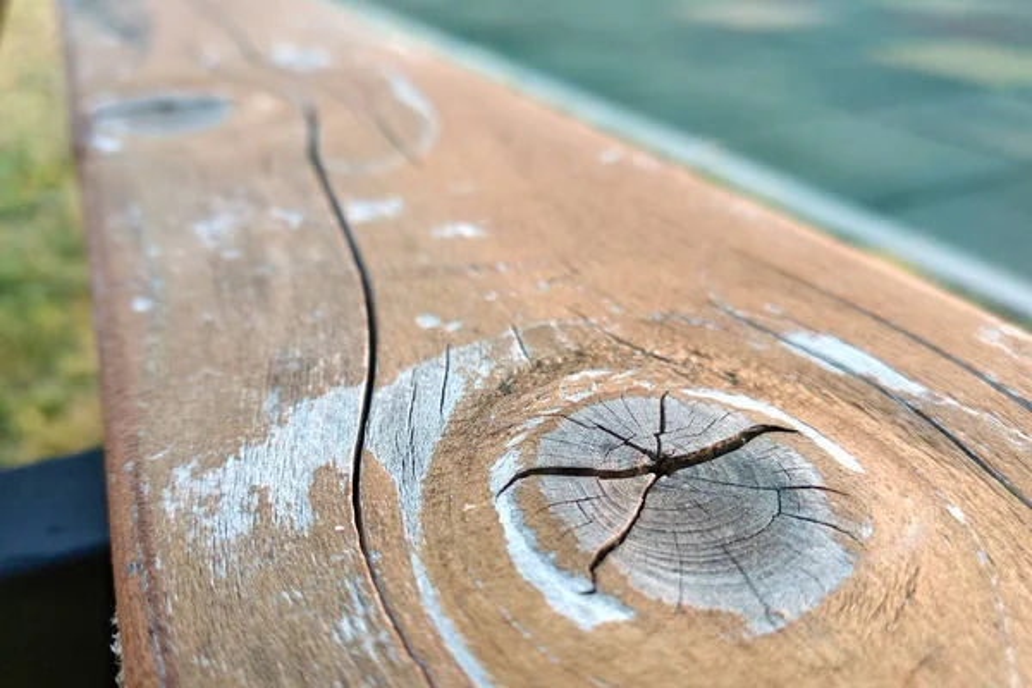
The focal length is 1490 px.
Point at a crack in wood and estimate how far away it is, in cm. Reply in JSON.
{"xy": [651, 468], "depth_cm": 14.8}
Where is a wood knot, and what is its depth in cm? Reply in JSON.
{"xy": [685, 506], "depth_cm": 14.4}
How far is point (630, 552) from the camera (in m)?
0.140
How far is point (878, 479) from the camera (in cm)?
14.9
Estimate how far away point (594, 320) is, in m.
0.184
